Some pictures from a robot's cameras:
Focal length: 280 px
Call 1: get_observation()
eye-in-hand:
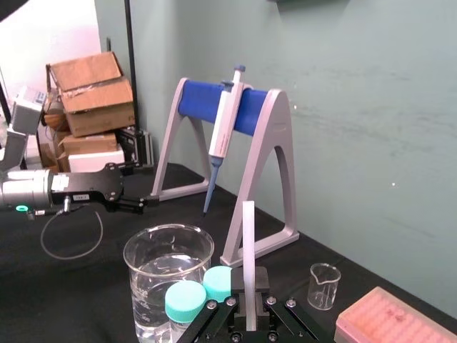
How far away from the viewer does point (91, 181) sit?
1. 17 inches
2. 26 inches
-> 1
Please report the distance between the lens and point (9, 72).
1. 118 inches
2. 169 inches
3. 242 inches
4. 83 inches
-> 4
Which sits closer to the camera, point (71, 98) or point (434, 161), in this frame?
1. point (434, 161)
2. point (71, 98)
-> 1
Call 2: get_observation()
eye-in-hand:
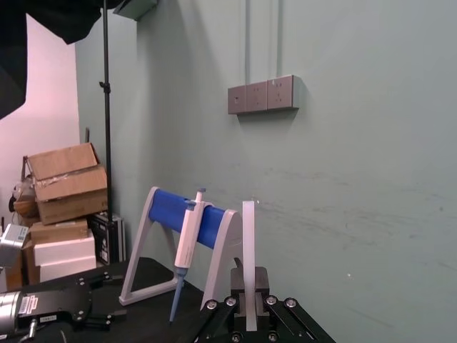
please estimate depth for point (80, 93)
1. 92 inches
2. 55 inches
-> 1
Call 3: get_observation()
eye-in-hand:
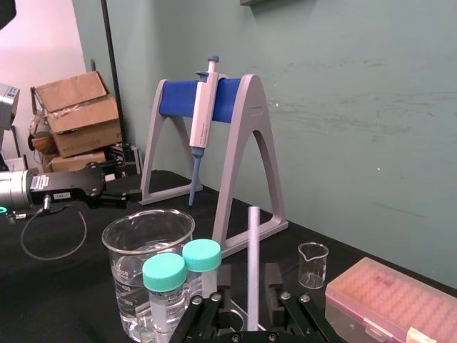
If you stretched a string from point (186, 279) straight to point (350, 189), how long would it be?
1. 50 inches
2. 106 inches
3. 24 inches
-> 3
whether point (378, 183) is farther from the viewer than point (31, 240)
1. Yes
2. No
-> 1
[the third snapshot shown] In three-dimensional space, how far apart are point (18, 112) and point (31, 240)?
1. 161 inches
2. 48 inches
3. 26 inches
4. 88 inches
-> 4
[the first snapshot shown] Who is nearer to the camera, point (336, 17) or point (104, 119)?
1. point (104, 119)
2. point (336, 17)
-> 2
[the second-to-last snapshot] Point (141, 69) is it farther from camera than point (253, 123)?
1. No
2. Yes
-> 2
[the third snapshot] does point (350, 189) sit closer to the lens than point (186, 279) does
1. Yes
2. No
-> 2
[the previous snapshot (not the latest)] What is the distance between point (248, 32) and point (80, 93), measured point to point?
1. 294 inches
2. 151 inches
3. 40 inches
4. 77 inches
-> 4
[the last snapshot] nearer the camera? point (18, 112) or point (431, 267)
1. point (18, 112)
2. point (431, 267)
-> 2
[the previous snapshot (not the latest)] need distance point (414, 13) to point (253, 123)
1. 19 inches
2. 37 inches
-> 1
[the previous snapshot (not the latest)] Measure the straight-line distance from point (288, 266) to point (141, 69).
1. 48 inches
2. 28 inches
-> 1
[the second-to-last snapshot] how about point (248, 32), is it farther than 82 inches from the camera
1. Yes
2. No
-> 2
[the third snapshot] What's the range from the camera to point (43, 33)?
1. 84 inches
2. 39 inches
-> 1
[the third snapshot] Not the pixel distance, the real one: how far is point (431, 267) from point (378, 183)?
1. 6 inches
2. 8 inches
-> 2
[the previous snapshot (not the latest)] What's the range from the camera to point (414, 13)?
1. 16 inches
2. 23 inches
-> 2
